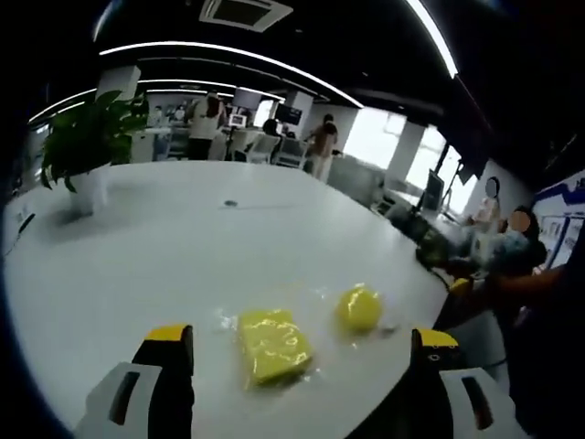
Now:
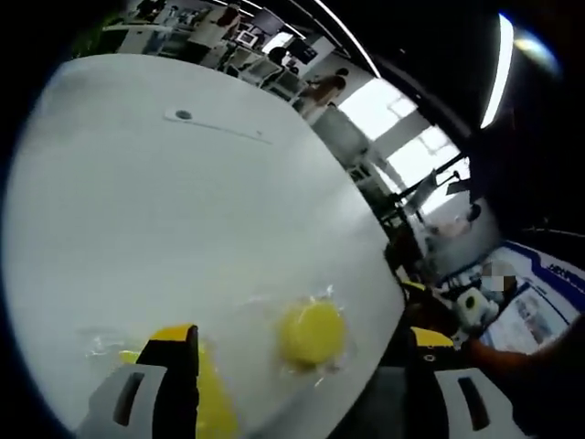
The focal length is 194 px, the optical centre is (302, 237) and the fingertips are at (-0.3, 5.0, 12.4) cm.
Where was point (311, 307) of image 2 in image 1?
[359, 292]
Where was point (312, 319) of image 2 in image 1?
[361, 299]
